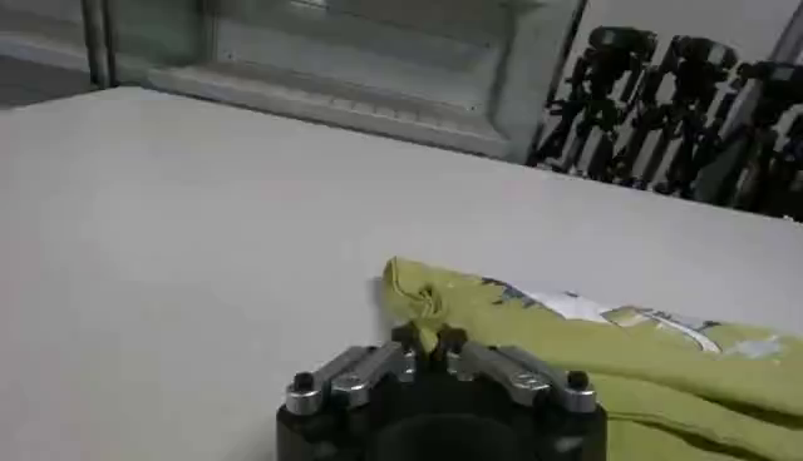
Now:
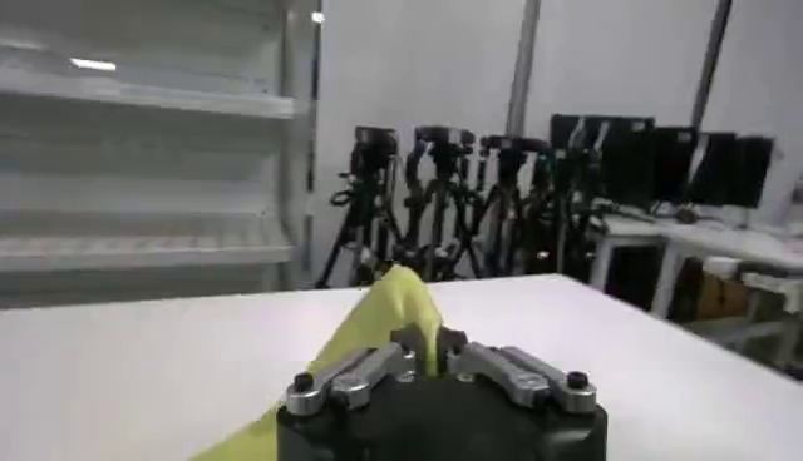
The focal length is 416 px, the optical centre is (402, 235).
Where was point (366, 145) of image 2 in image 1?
[609, 49]
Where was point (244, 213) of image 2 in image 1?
[453, 105]
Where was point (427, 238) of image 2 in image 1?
[640, 169]
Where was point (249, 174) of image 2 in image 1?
[468, 65]
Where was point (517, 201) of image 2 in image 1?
[767, 150]
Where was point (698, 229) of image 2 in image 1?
out of view
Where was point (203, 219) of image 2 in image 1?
[420, 103]
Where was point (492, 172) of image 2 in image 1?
[741, 108]
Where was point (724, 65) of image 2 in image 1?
out of view
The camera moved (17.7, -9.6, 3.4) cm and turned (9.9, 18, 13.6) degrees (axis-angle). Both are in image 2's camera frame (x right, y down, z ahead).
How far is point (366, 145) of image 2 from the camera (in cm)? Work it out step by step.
In image 1: (609, 49)
Lens distortion: small
Without the rotation = (609, 49) rotated by (-9.9, -18, -13.6) degrees = (424, 118)
Shift in x = 424 - 366 = 58 px
Pixels from centre = 424 - 402 = 22 px
Depth = (focal length · move right - pixels from centre · move ahead) / shift = (416 · 17.7 - 22 · 3.4) / 58 = (7363.2 - 74.8) / 58 = 7288.4 / 58 = 125.7 cm
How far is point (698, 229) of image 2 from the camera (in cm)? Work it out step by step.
In image 1: out of view, so can't triangulate
Estimated depth ≈ 180.2 cm
